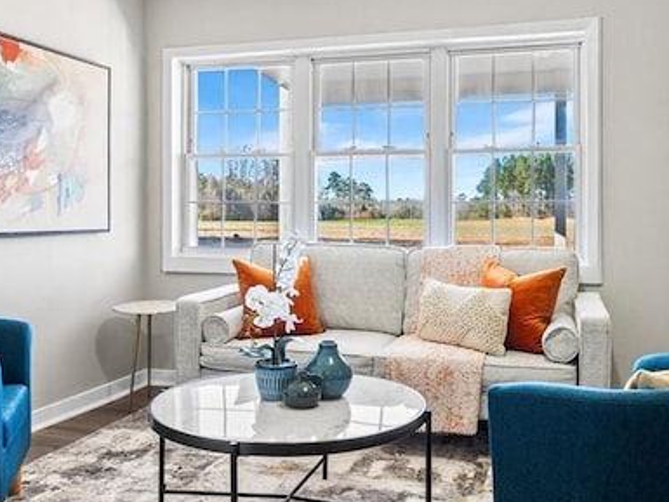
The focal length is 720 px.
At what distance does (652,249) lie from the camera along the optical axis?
3731mm

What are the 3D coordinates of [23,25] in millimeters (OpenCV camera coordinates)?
(-1538, -1121, 3593)

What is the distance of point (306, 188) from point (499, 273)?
55.4 inches

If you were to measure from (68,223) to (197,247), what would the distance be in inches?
38.9

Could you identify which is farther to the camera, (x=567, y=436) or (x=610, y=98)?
(x=610, y=98)

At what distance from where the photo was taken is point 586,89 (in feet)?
12.7

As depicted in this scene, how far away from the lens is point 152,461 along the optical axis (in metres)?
3.18

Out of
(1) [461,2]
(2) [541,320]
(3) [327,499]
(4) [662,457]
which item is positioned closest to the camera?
(4) [662,457]

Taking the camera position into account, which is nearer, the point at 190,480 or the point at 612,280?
the point at 190,480

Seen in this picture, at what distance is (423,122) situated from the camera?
4.21m

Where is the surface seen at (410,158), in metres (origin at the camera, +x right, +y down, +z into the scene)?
(0.46, -0.55, 4.26)

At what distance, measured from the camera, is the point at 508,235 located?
410cm

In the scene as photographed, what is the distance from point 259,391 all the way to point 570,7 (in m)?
2.70

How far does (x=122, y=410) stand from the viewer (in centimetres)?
405

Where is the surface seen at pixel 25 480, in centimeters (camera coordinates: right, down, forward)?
(-124, 92, 299)

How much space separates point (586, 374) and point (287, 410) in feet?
4.66

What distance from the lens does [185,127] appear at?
473cm

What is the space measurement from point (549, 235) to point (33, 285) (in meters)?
2.78

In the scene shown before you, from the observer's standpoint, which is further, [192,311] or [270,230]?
[270,230]

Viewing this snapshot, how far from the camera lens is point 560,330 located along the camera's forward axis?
125 inches

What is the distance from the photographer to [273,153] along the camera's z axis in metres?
4.55

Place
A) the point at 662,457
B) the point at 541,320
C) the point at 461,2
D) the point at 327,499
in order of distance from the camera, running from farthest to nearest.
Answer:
1. the point at 461,2
2. the point at 541,320
3. the point at 327,499
4. the point at 662,457

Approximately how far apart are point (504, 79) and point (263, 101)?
1518mm
